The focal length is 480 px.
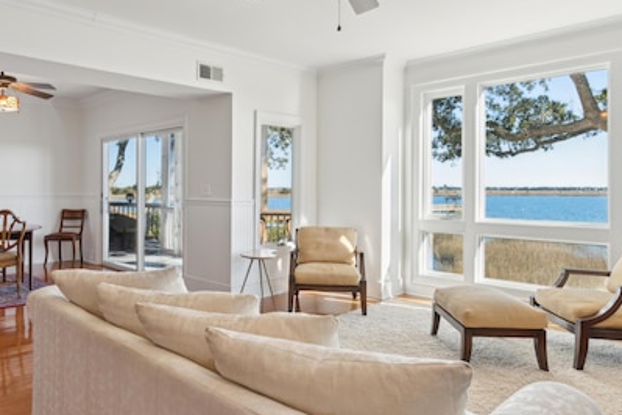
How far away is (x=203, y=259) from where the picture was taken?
556cm

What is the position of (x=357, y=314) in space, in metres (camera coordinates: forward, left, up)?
(4.82, -0.44, -1.05)

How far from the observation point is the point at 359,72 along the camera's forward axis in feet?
18.6

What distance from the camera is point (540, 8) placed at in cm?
415

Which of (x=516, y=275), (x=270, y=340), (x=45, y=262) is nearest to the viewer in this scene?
(x=270, y=340)

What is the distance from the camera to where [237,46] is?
4931 millimetres

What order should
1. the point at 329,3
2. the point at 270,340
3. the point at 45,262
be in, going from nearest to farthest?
the point at 270,340 → the point at 329,3 → the point at 45,262

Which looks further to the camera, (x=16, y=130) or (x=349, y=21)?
(x=16, y=130)

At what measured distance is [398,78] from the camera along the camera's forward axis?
18.7 feet

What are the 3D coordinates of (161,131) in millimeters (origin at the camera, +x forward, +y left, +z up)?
(6218, 2017, 1013)

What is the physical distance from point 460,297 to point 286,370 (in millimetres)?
2733

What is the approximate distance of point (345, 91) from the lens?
5.81m

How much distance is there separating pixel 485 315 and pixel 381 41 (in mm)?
2879

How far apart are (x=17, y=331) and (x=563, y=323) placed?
430 cm

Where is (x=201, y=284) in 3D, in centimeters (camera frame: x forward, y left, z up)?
(560, 131, -91)

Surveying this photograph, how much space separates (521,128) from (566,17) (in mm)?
1180

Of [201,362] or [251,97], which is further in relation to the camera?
[251,97]

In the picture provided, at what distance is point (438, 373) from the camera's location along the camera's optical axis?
1.03 meters

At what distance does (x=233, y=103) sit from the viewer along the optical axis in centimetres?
517

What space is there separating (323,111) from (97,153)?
3.94 m

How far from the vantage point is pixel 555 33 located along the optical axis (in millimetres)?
4763

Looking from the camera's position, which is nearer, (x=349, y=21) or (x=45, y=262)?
(x=349, y=21)

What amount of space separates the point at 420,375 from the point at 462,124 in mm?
4847
